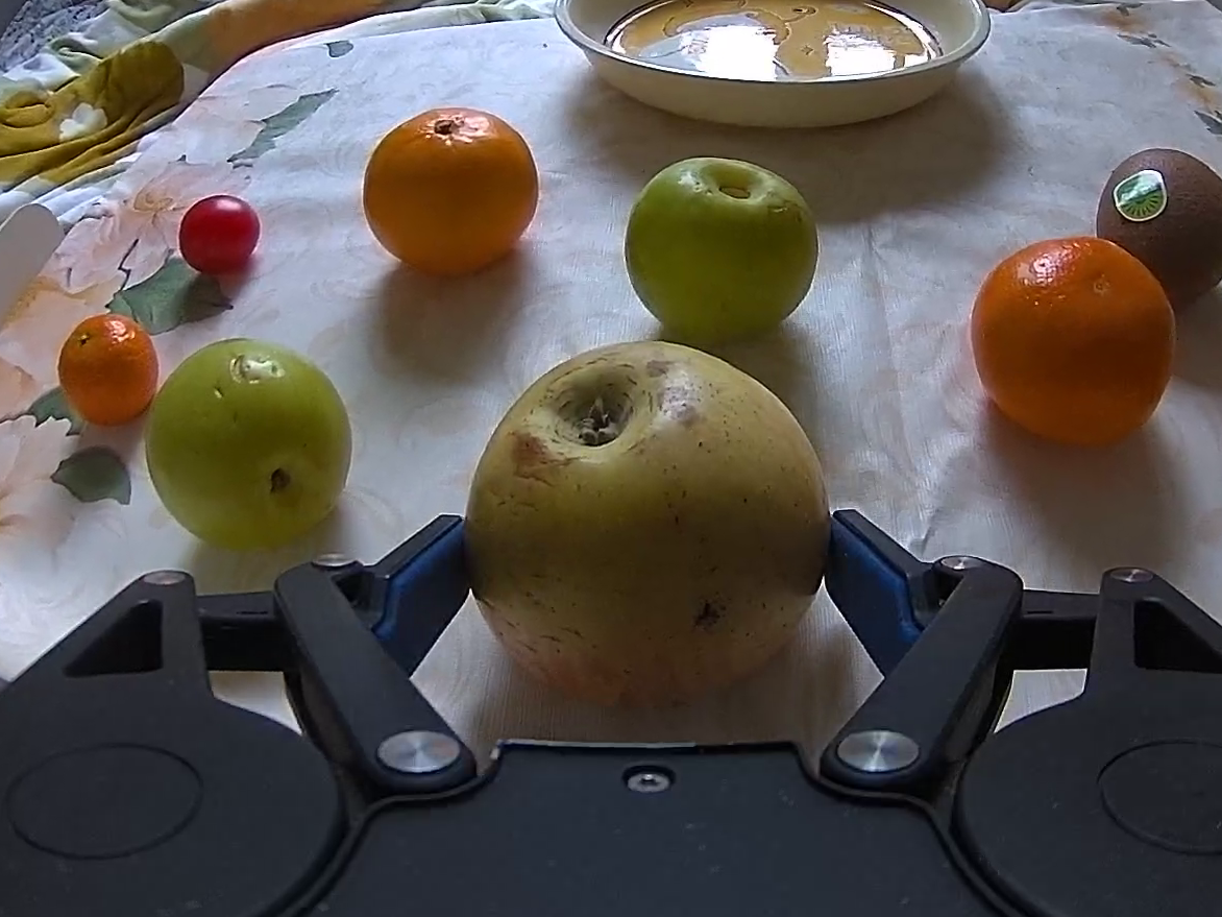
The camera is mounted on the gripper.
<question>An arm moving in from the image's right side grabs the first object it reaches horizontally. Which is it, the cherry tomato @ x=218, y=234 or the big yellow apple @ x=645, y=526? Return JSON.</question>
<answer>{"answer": "the big yellow apple"}</answer>
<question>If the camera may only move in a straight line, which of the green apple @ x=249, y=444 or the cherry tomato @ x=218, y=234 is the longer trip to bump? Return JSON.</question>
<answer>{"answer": "the cherry tomato"}</answer>
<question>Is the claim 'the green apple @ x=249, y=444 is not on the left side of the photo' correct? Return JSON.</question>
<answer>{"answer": "no"}</answer>
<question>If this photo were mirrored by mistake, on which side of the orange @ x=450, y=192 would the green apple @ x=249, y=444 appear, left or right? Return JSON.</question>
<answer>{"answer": "right"}</answer>
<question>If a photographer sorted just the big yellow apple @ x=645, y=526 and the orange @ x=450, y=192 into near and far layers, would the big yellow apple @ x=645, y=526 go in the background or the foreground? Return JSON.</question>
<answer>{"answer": "the foreground"}</answer>
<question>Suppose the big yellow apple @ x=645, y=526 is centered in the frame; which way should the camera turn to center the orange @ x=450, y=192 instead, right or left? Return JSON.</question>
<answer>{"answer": "left"}</answer>
